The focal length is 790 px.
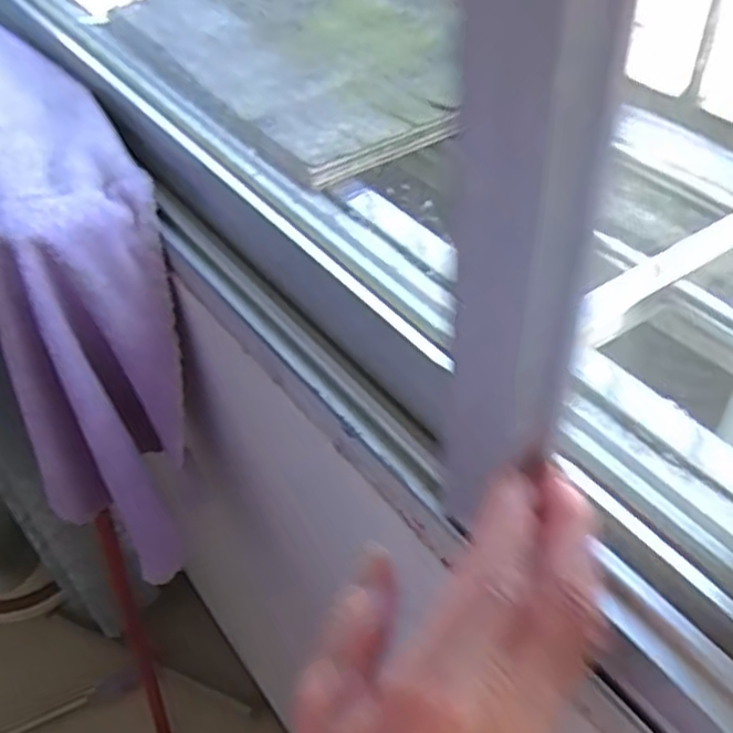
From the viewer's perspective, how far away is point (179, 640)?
1368mm

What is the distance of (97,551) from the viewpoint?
1.177 meters

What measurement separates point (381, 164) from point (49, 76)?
251 millimetres

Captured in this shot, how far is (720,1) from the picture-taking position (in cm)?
58.4

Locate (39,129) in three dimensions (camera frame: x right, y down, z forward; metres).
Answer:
(-0.216, -0.154, 0.537)

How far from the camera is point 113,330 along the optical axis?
1.652ft

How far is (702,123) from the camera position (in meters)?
0.603

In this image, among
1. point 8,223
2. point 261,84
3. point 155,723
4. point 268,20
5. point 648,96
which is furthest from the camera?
point 155,723

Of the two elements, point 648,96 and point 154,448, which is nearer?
point 648,96

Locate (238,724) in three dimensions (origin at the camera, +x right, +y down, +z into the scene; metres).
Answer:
(-0.217, 0.604, 1.284)

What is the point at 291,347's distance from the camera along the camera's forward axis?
1.339 ft

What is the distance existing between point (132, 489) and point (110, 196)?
0.213 meters

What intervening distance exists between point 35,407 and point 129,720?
0.935 meters

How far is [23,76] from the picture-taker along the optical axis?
0.600m

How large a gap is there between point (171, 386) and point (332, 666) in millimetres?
324

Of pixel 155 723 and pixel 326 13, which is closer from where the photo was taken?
pixel 326 13

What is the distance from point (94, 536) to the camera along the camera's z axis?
3.798 ft

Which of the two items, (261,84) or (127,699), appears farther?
(127,699)

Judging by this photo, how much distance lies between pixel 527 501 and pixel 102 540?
41.23 inches

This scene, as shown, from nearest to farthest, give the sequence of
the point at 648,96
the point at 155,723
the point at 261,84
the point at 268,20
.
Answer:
the point at 648,96 < the point at 261,84 < the point at 268,20 < the point at 155,723

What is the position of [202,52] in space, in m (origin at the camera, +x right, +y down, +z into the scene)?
(-0.133, -0.252, 0.665)

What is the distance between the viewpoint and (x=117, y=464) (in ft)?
1.847

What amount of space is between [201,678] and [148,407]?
95.3cm
